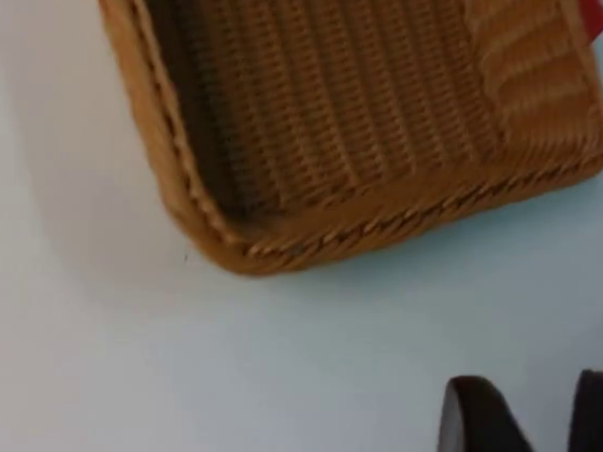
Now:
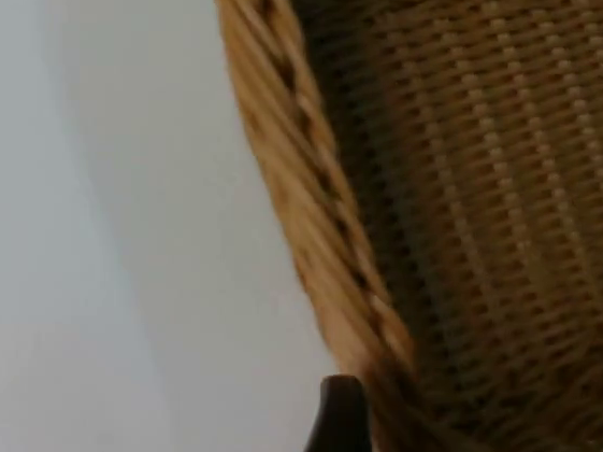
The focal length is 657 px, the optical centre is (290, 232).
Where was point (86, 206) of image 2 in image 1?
[0, 78]
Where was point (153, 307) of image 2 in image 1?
[44, 142]
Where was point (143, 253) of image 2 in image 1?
[38, 110]
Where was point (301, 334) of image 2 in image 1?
[146, 171]
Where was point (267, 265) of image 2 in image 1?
[123, 127]
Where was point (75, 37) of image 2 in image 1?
out of view
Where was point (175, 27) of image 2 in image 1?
out of view
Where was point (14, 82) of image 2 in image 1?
out of view
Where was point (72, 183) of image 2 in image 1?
out of view
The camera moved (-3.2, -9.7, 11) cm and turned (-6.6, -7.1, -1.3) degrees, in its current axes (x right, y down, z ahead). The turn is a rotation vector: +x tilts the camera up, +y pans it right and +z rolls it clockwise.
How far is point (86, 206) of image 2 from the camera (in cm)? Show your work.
In image 1: (0, 78)
Lens distortion: small
Without the rotation = (0, 78) rotated by (6.6, 7.1, 1.3) degrees = (89, -1)
Parallax in y = -1 - 206 = -207 px
Pixels from centre = -1 - 232 = -233 px
Depth = (focal length * move down - pixels from centre * move ahead) / parallax = (657 * (-9.7) - (-233) * 11) / (-207) = (-6372.9 - (-2563)) / (-207) = -3809.9 / (-207) = 18.4 cm
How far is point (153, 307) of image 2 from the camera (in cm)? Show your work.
In image 1: (44, 142)
Lens distortion: small
Without the rotation = (44, 142) rotated by (6.6, 7.1, 1.3) degrees = (132, 64)
Parallax in y = 64 - 307 = -243 px
Pixels from centre = 64 - 232 = -168 px
Depth = (focal length * move down - pixels from centre * move ahead) / parallax = (657 * (-9.7) - (-168) * 11) / (-243) = (-6372.9 - (-1848)) / (-243) = -4524.9 / (-243) = 18.6 cm
